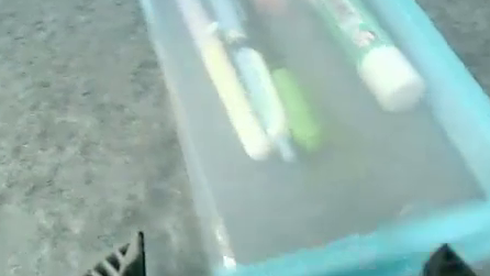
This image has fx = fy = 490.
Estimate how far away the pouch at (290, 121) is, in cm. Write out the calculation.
True size ≈ 11.7 cm
Edges: (182, 150), (470, 75)
Apparent size = √((470 − 182)² + (150 − 75)²) = 298 px
Depth = focal length × true size ÷ apparent size = 490 × 11.7 ÷ 298 = 19.2 cm
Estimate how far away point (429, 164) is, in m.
0.191
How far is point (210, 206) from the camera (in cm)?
19.6
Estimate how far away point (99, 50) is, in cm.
24.5
